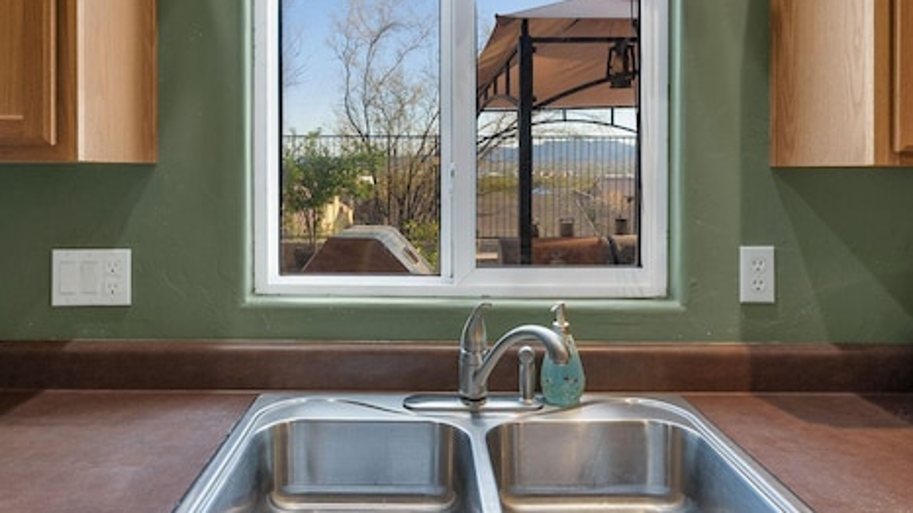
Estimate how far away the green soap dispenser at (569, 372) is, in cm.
141.3
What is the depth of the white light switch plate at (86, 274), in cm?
155.2
